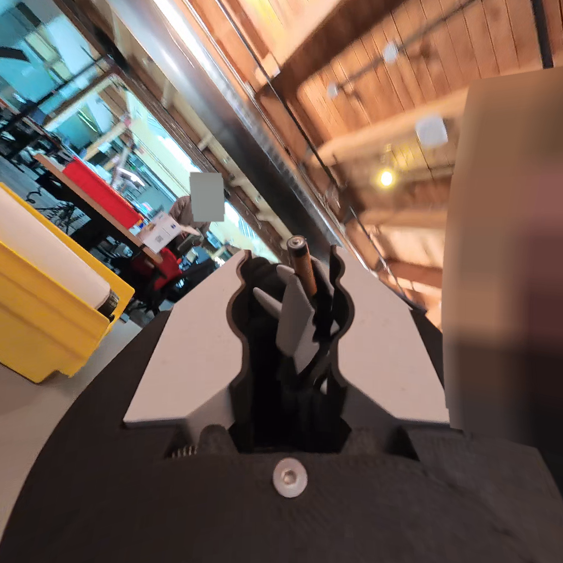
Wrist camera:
1. Range to the surface at (x=357, y=287)?
A. 0.05 meters B. 0.03 meters C. 0.10 meters
C
2. Range to the surface at (x=185, y=330)?
A. 0.09 meters B. 0.16 meters C. 0.29 meters D. 0.05 meters
A
3. Range to the surface at (x=258, y=307)?
A. 0.26 meters B. 0.15 meters
A
4. Range to the surface at (x=406, y=268)?
A. 4.91 meters B. 2.23 meters
A
5. Range to the surface at (x=372, y=119)?
A. 0.70 meters B. 3.27 meters C. 1.51 meters
B
6. Range to the surface at (x=434, y=161)?
A. 6.84 meters B. 3.09 meters C. 10.16 meters D. 4.60 meters
B
7. What's the 3D distance the surface at (x=185, y=330) to the surface at (x=372, y=119)?
A. 1.16 meters B. 2.12 meters C. 3.86 meters
C
8. how far away is the surface at (x=434, y=161) from the surface at (x=357, y=287)
A. 3.68 meters B. 1.76 meters
A
